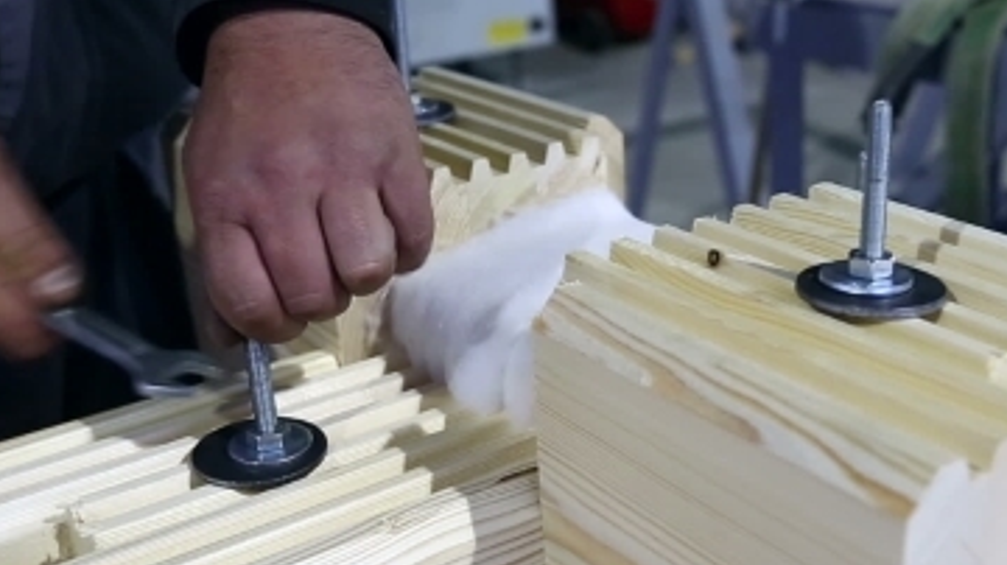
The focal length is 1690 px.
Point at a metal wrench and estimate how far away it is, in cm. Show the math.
Location: (138, 353)
Edge pixels: (46, 314), (208, 384)
Apparent size = √((208 − 46)² + (384 − 314)²) = 176 px
Actual size ≈ 9.4 cm
Distance from the camera = focal length × actual size ÷ apparent size = 1690 × 9.4 ÷ 176 = 90.3 cm
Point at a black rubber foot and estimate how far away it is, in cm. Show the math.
Location: (871, 303)
Edge pixels: (795, 292), (946, 300)
Apparent size = √((946 − 795)² + (300 − 292)²) = 151 px
Actual size ≈ 6.6 cm
Distance from the camera = focal length × actual size ÷ apparent size = 1690 × 6.6 ÷ 151 = 73.9 cm
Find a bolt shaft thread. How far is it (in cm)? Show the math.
Location: (876, 180)
Edge pixels: (874, 258), (882, 102)
Apparent size = √((882 − 874)² + (258 − 102)²) = 156 px
Actual size ≈ 6.9 cm
Distance from the camera = focal length × actual size ÷ apparent size = 1690 × 6.9 ÷ 156 = 74.8 cm
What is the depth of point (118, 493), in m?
0.82
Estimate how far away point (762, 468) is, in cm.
67.5
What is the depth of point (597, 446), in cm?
74.8
